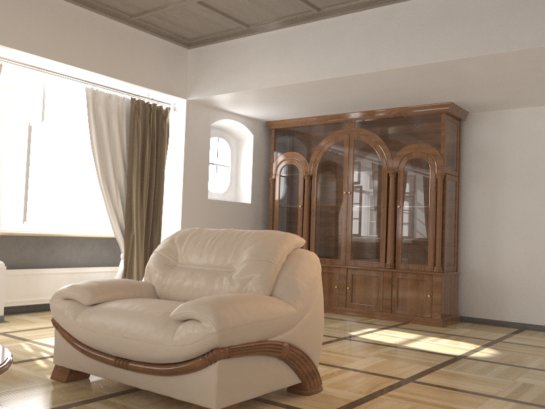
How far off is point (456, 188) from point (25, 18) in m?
4.58

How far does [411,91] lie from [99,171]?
3116 mm

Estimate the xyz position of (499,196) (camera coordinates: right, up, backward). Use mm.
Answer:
(2422, 84, -6313)

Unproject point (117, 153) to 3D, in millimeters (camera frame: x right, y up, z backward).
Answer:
(-1546, 505, -5771)

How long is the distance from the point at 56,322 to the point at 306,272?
1.45 m

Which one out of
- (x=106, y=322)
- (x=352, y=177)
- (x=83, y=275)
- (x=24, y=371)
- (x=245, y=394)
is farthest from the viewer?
(x=352, y=177)

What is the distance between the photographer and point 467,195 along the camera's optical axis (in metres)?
6.51

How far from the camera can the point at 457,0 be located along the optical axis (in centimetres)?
466

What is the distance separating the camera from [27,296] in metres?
5.64

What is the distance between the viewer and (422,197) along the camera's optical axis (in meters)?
6.22

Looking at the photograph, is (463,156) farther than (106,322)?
Yes

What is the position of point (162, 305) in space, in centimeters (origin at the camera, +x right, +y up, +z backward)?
(-58, -53, -305)

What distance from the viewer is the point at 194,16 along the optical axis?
216 inches

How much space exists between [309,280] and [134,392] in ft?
3.69

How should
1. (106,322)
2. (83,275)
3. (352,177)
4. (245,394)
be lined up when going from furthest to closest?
(352,177) > (83,275) > (106,322) > (245,394)

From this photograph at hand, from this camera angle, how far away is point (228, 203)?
6910mm

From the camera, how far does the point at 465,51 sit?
181 inches

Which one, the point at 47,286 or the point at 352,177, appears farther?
the point at 352,177

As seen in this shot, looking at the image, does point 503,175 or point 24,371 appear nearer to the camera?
point 24,371

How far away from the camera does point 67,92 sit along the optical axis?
20.2 ft

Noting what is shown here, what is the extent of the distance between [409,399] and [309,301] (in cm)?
76

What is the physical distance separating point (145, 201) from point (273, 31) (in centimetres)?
215

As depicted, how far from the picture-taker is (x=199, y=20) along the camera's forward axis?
5.59 metres
